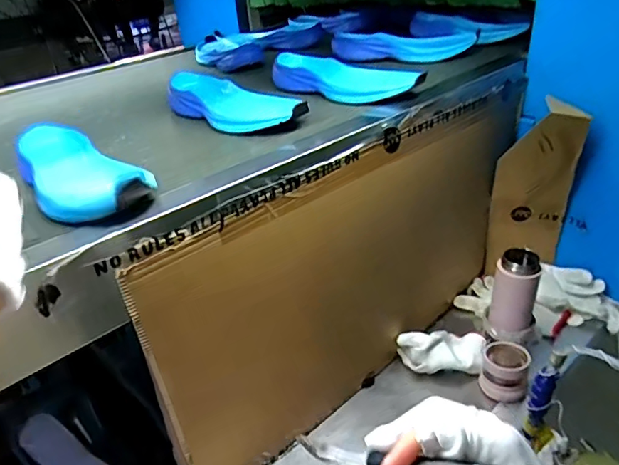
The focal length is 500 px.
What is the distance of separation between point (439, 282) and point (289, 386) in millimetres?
369

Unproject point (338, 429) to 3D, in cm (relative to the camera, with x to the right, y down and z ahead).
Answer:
(4.4, 30.2, 76.4)

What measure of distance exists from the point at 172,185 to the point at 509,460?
1.320ft

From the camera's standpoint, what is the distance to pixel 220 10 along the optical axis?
1451 millimetres

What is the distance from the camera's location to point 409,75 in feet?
2.42

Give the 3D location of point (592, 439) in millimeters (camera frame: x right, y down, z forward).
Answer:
(628, 461, 1131)

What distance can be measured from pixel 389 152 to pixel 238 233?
10.12 inches

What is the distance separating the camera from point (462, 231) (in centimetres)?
93.8

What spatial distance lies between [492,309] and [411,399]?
0.20 meters

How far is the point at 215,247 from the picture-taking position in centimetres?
52.1

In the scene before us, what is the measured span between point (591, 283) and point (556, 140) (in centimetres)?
29.9

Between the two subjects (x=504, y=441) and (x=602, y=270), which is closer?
(x=504, y=441)

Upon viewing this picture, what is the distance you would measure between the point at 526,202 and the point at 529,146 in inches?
4.95

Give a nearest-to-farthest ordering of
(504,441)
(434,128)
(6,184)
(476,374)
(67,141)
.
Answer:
(504,441)
(6,184)
(67,141)
(434,128)
(476,374)

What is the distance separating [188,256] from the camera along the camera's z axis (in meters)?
0.50

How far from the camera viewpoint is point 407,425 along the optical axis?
350mm

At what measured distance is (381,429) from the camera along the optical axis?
14.01 inches

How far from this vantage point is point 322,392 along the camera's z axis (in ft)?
2.48

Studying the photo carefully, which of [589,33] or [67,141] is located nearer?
[67,141]

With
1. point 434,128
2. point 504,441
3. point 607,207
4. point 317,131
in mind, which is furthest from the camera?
point 607,207

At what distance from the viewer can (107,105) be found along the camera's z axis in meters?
0.85

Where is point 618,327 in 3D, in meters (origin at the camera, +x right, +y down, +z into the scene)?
(0.551, 0.171, 0.919)
